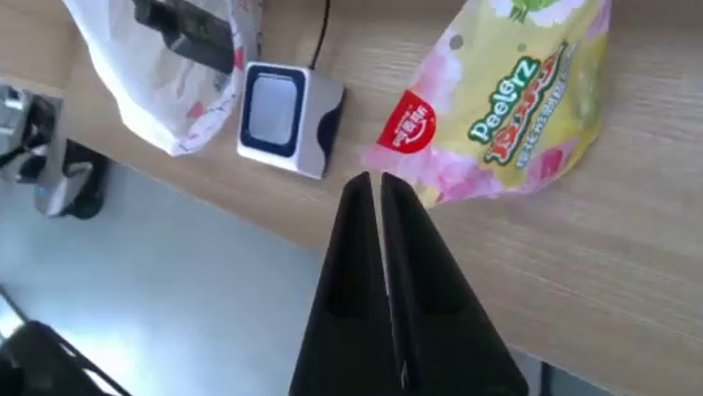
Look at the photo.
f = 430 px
Query: How far is the spot at (220, 309) from me, looking through this camera, in mm? No need to be exact. Just the number.
Result: 1509
Query: Where along the depth axis is the spot at (9, 16), counting from the camera, in mm? No need to be exact. Just the number.
Result: 715
Query: For the log: distance between the spot at (9, 16) and the spot at (47, 4), in mm? No need to be exact. Just the number.
Result: 63
Query: What's farther from the viewpoint: the spot at (552, 305) or the spot at (30, 70)?
Result: spot at (30, 70)
Query: What depth would a depth sensor at the camera report for the spot at (47, 4), in mm? No need to be exact. Just the number.
Result: 746
Query: Let me know the depth of the spot at (682, 367). [mm] No need to be exact. Just the number.
Result: 292
Query: I want to know how far the spot at (31, 285) is from the camera. [mm] No need to be exact. Just the number.
Result: 2233
